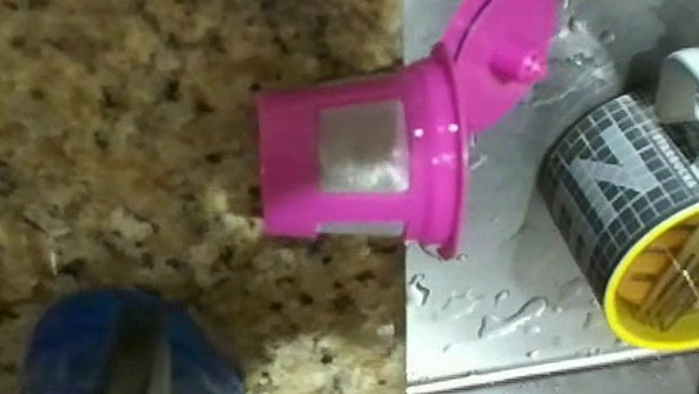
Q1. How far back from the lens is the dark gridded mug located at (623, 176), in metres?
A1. The dark gridded mug located at (623, 176) sits about 0.444 metres away.

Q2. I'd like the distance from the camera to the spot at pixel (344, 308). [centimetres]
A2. About 30.4 centimetres.

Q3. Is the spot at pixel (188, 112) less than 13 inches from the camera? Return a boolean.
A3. true

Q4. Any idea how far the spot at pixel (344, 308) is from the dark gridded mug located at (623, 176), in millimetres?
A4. Straight line: 189 millimetres.

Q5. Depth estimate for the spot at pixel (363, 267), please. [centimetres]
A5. I'd estimate 29.4 centimetres.

